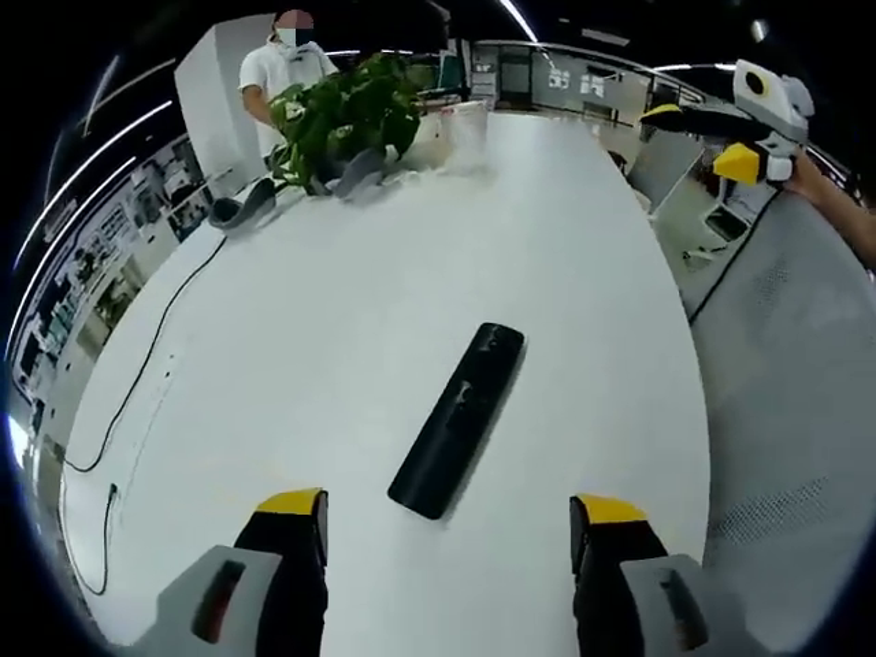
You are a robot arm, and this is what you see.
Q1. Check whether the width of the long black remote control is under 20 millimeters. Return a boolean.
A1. false

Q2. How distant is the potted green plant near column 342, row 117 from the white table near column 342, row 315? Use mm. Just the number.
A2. 408

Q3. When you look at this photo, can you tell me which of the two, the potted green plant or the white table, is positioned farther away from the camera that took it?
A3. potted green plant

